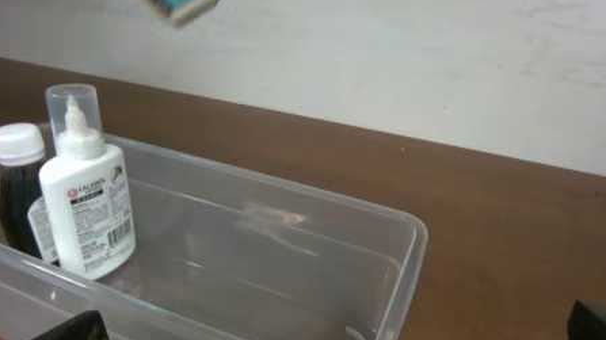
Pixel (277, 198) appears at a camera distance of 0.302 m.
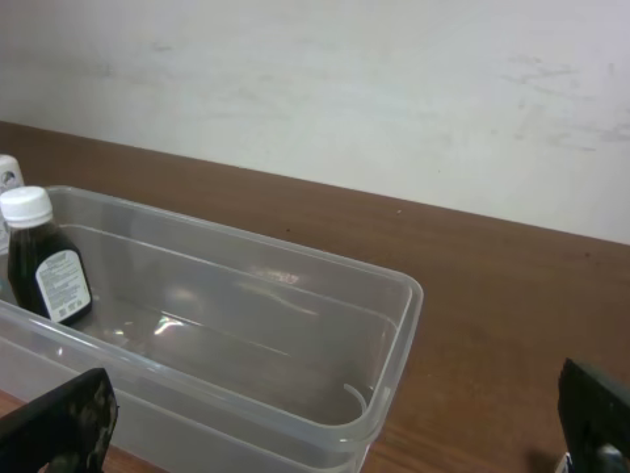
Pixel (474, 246) appears at a camera distance of 0.527 m.
